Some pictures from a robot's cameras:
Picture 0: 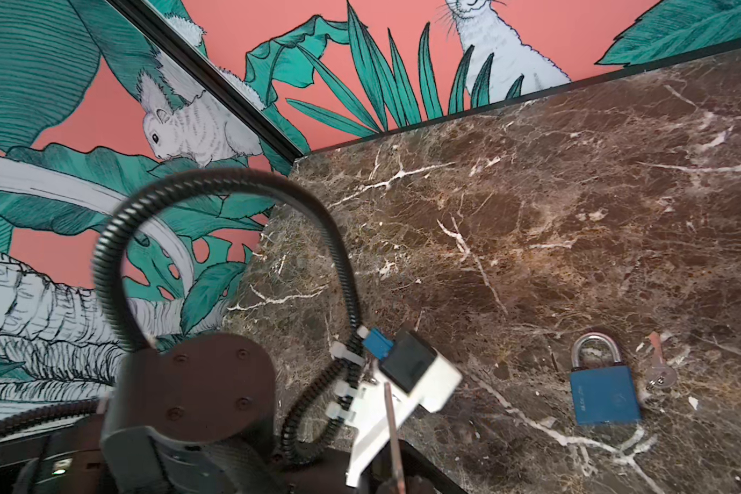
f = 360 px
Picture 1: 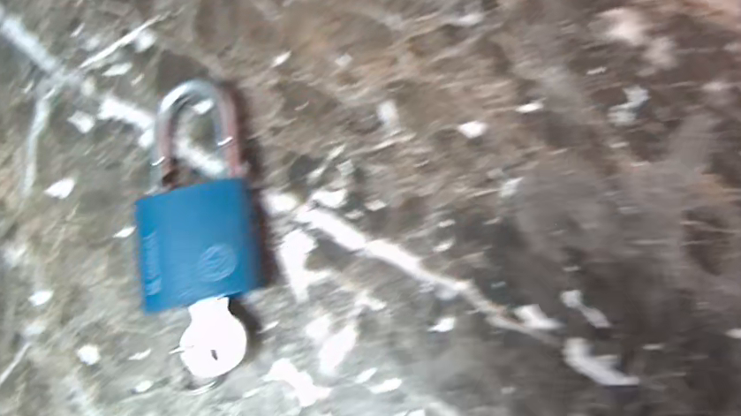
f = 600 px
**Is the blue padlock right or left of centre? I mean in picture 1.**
left

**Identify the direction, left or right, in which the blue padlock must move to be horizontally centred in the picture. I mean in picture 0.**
left

